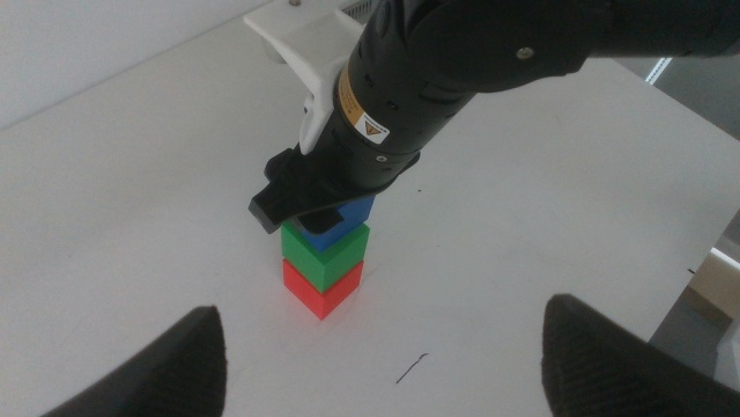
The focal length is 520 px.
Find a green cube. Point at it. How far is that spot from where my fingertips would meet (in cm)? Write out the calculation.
Where the fingertips would meet: at (392, 337), depth ≈ 11.9 cm
Green cube: at (325, 265), depth ≈ 38.8 cm
Ahead = object depth - fingertip depth = 38.8 - 11.9 = 26.9 cm
Right of the fingertips ≈ -4.1 cm
Down from the fingertips ≈ 1.2 cm
Distance = √(ahead² + right² + down²) = √(26.9² + (-4.1)² + 1.2²) = 27.2 cm
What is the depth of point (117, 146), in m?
0.587
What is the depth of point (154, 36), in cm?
59.5
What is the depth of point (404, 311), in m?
0.496
